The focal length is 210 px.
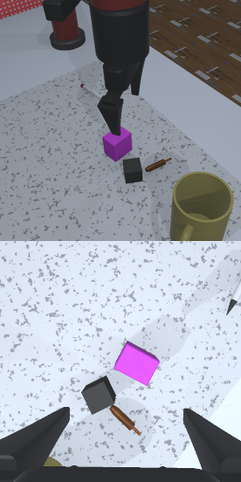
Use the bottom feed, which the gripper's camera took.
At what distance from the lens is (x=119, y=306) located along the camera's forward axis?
0.253 m

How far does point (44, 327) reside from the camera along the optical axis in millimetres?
263

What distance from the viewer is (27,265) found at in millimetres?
249

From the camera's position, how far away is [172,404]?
0.274 meters

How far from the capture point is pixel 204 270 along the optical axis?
0.785 ft

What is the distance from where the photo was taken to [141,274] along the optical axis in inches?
9.62
